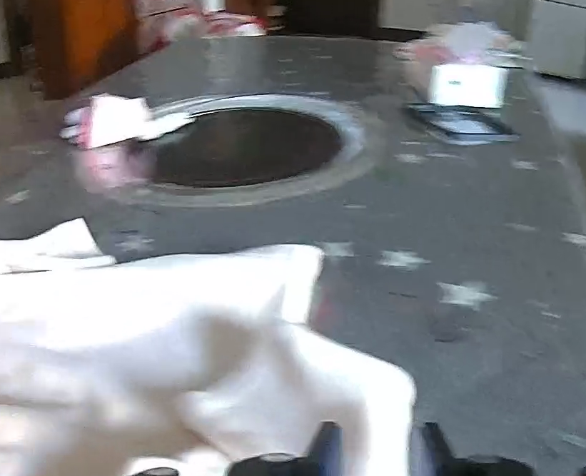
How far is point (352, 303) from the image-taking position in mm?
310

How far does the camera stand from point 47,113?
69.8 cm

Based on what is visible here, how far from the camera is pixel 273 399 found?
0.223 m

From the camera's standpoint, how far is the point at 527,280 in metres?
0.326

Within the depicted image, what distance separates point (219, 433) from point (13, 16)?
4702 millimetres

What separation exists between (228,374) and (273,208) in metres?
0.189

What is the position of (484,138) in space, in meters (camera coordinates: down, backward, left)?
(-0.112, -0.540, -0.202)

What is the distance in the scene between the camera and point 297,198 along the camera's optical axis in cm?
43.0

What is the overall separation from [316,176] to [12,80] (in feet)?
14.988

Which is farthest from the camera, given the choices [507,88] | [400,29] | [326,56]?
[400,29]

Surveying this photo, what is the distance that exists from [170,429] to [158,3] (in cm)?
394.9

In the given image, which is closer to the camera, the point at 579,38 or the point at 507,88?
the point at 507,88

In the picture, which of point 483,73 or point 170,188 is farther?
point 483,73

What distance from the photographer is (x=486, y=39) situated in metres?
0.620

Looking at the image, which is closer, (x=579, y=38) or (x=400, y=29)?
(x=579, y=38)

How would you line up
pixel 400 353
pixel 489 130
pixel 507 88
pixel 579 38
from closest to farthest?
1. pixel 400 353
2. pixel 489 130
3. pixel 507 88
4. pixel 579 38

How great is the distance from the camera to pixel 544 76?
362.7cm

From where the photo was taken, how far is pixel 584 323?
11.26 inches

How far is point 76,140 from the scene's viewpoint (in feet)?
1.896

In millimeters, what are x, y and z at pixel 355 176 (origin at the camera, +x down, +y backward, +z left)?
(-54, -464, -54)

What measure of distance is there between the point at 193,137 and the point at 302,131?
0.387ft

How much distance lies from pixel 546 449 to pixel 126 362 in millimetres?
217

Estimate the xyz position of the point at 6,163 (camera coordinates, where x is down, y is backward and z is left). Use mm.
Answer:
(-95, -551, 336)
